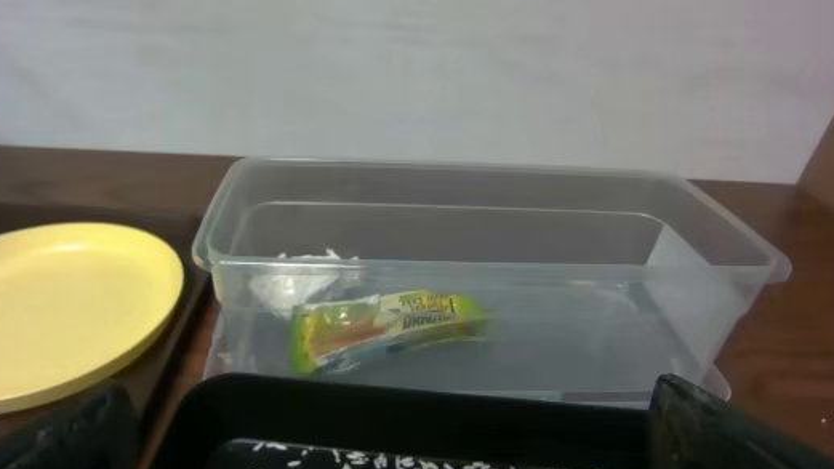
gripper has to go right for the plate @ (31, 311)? no
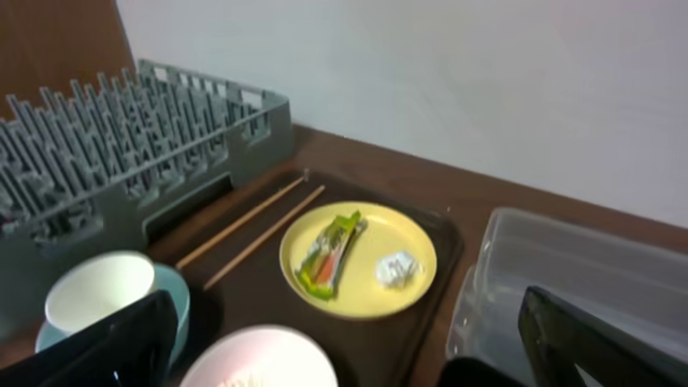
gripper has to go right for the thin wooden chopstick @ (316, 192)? no
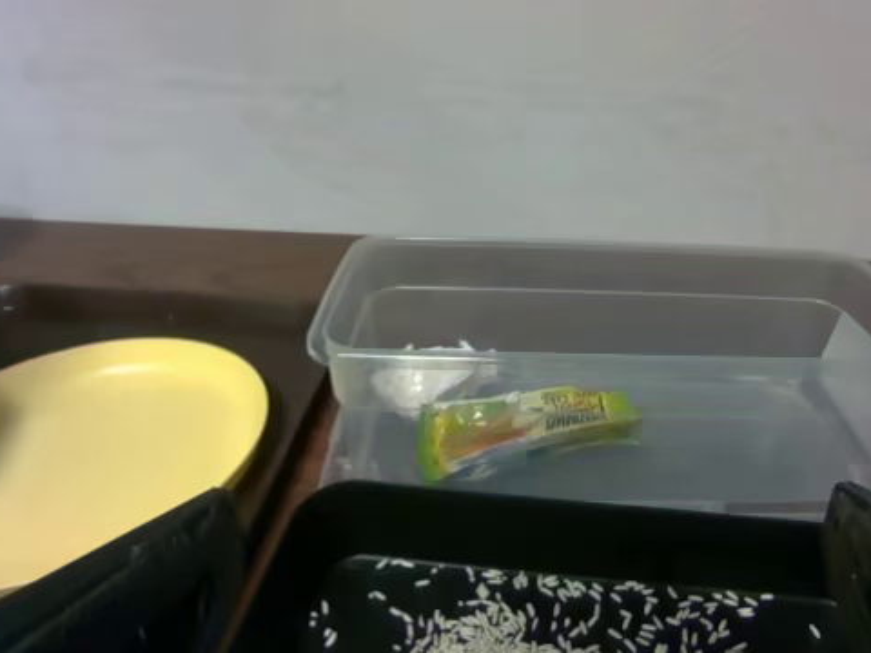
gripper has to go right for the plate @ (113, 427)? no
